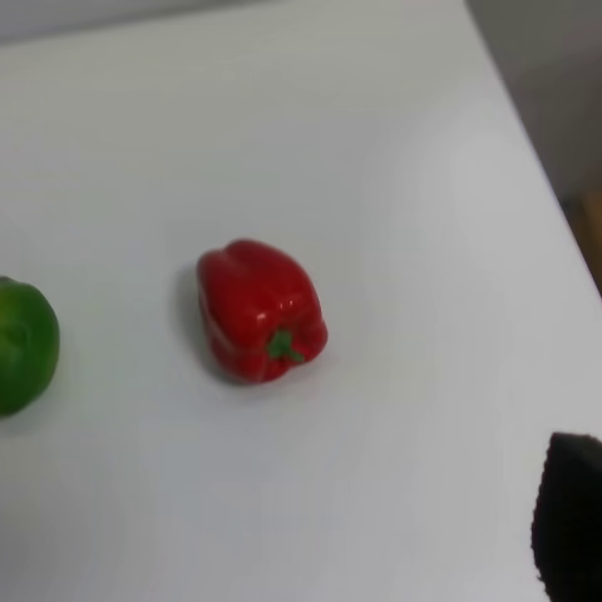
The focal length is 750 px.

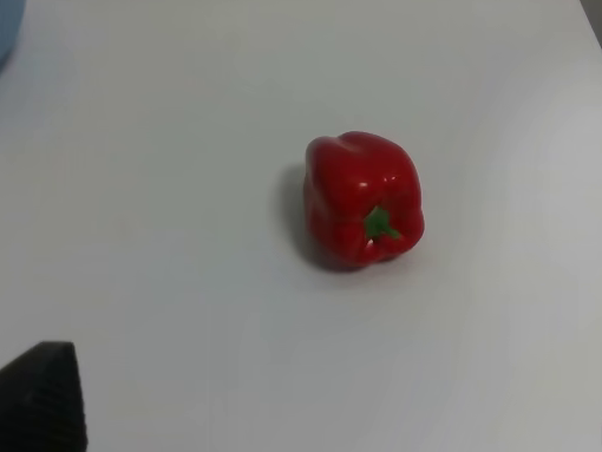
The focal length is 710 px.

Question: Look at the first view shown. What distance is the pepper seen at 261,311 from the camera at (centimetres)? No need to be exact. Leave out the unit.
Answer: 43

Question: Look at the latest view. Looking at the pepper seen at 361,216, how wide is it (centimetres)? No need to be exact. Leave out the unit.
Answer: 7

